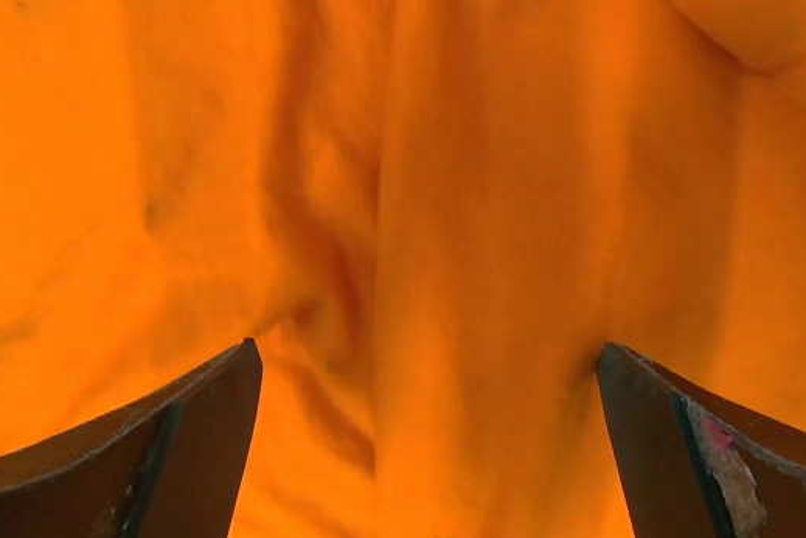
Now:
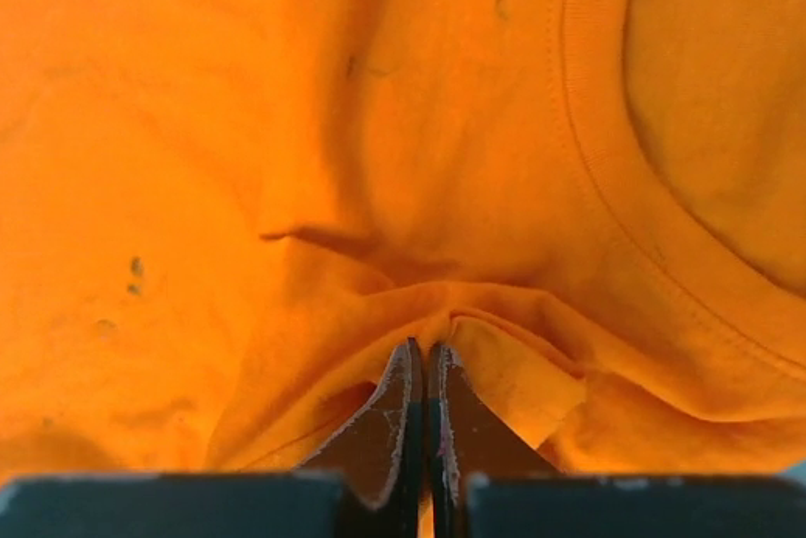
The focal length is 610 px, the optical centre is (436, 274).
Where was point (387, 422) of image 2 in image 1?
on the gripper
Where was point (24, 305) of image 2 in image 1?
hidden
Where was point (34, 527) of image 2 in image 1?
on the gripper
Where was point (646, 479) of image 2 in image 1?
on the gripper
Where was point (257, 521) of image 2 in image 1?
on the gripper
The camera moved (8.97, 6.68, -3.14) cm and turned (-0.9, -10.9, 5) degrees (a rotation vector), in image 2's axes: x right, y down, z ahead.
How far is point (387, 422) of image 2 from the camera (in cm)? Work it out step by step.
Same point in image 1: it moves with the camera, so can't triangulate
Depth by eye ≈ 9.6 cm
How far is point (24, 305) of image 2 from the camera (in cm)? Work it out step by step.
Same point in image 1: hidden, so can't triangulate
Depth by eye ≈ 24.1 cm
